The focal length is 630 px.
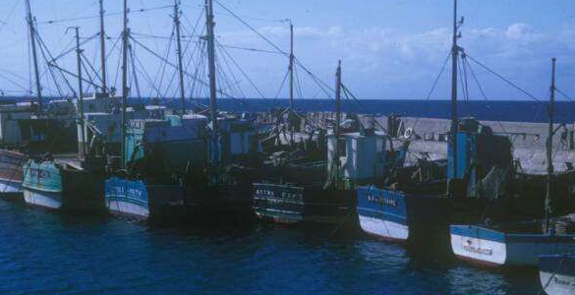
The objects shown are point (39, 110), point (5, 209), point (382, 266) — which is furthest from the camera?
point (39, 110)

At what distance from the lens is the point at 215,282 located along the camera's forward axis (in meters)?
21.7

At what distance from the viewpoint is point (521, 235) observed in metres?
20.0

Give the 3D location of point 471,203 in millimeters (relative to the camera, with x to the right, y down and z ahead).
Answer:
(7255, 2190, 24613)

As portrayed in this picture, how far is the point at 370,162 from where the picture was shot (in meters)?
29.3

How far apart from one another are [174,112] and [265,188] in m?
20.4

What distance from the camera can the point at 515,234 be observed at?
20.4 m

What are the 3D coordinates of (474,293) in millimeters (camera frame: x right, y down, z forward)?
(5826, 4557, 19380)

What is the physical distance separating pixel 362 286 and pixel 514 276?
502cm

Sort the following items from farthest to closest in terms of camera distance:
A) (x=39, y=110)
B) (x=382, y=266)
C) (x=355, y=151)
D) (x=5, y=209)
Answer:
1. (x=39, y=110)
2. (x=5, y=209)
3. (x=355, y=151)
4. (x=382, y=266)

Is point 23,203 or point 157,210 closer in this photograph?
point 157,210

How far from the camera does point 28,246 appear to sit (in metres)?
27.6

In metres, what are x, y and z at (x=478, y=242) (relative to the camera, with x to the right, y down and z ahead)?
(6.52, 3.24, 21.28)

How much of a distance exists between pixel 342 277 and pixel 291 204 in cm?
744

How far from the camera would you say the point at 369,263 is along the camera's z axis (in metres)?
23.4

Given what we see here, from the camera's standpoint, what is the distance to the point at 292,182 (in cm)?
3167

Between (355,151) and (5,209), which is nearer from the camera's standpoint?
(355,151)

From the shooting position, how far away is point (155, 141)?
33974mm

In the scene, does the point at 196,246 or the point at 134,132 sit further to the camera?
the point at 134,132

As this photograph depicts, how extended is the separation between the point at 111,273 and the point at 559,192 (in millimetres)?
18447

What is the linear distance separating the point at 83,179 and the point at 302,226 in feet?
41.1

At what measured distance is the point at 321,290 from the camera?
20.6 m

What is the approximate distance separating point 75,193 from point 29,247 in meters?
6.85
